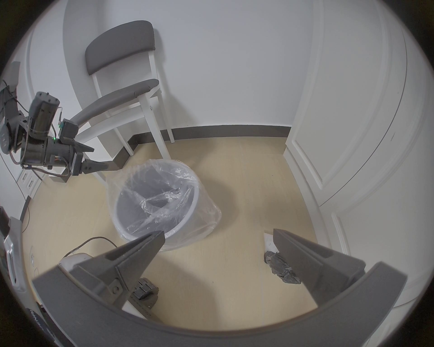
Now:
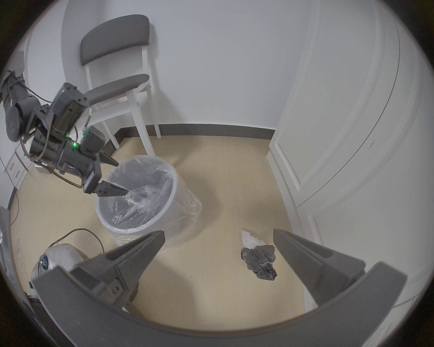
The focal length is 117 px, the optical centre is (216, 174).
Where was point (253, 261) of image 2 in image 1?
[279, 265]
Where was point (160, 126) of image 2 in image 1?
[173, 130]
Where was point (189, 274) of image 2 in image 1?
[211, 280]
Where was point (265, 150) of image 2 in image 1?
[282, 148]
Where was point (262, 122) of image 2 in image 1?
[276, 119]
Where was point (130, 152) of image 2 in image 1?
[145, 158]
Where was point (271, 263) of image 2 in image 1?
hidden
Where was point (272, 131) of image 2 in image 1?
[288, 129]
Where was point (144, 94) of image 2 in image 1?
[155, 99]
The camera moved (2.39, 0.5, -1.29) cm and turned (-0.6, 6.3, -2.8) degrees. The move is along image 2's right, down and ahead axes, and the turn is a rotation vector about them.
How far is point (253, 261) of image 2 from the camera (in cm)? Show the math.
Match in image 1: (279, 265)
Lens distortion: too large to triangulate
Estimated depth ≈ 26.4 cm
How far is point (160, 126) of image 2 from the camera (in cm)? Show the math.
Match in image 1: (173, 130)
Lens distortion: too large to triangulate
Estimated depth ≈ 74.2 cm
